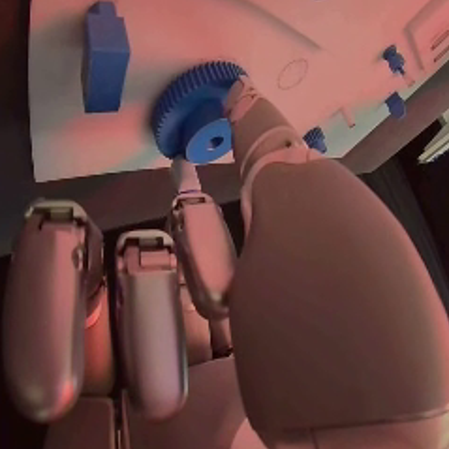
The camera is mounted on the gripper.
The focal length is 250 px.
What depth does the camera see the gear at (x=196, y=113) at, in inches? 4.7 in.
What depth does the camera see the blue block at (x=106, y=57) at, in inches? 2.3 in.
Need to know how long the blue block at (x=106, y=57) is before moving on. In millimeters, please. 31 mm.
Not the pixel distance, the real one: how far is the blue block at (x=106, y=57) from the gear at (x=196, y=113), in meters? 0.062 m.
